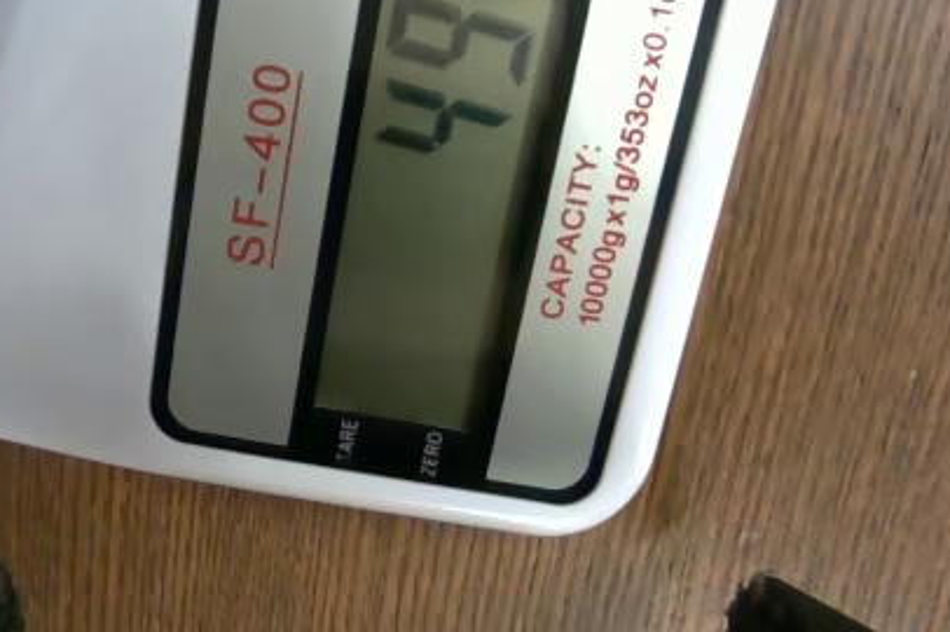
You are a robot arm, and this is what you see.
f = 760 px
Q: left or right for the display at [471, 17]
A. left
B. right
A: B. right
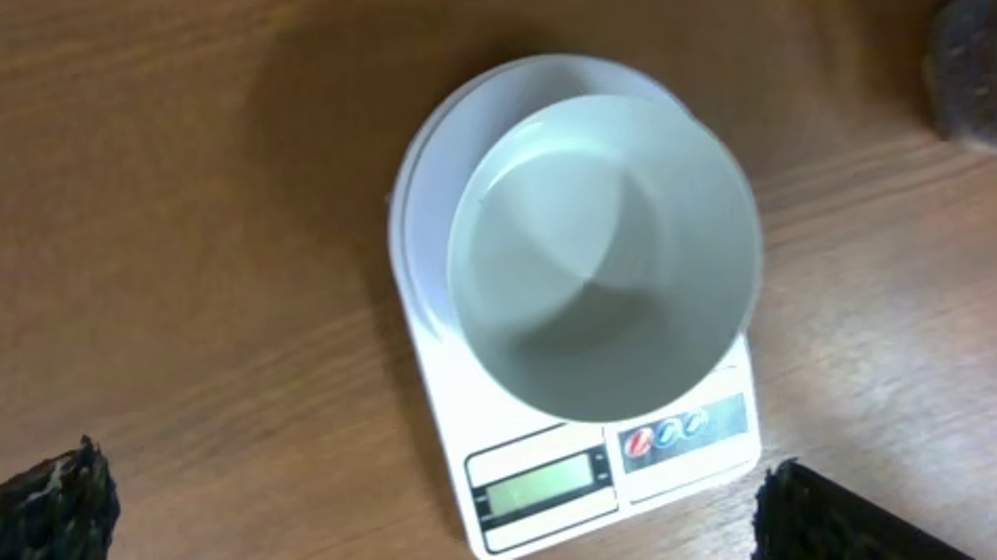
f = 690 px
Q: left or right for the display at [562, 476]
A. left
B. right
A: B. right
